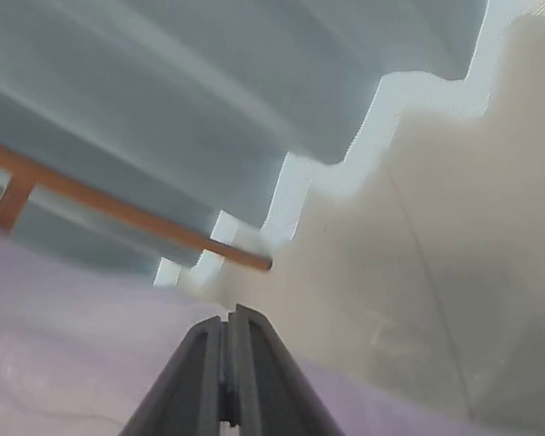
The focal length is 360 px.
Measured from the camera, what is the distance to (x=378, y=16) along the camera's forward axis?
37.3 cm

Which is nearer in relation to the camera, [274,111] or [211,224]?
[274,111]

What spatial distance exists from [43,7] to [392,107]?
53.0 centimetres

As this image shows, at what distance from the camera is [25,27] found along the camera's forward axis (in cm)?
34.7

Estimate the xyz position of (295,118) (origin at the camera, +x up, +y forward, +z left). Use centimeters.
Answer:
(12.9, 45.7, -3.2)

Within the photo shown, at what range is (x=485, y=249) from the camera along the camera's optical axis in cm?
36.6

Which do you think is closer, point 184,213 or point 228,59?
point 228,59

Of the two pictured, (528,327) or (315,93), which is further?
(315,93)

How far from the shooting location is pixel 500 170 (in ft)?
1.245

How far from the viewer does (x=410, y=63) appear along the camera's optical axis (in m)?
0.440

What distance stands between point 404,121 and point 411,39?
0.151m

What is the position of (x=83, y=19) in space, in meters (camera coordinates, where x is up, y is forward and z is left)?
(0.252, 0.381, 0.247)

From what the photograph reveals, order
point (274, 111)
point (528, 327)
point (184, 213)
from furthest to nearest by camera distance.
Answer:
1. point (184, 213)
2. point (274, 111)
3. point (528, 327)

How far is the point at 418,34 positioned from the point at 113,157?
42.7 cm

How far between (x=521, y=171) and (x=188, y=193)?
439 millimetres

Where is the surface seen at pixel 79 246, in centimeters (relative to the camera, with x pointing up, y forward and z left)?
(-7.4, 72.6, 41.5)

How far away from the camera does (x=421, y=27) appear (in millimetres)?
353

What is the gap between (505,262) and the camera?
1.132 ft

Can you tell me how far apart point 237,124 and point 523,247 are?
420 millimetres

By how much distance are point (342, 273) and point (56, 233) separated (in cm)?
57.7

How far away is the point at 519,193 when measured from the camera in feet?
1.165

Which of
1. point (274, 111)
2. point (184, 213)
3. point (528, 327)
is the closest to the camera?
point (528, 327)

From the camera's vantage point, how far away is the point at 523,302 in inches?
12.47
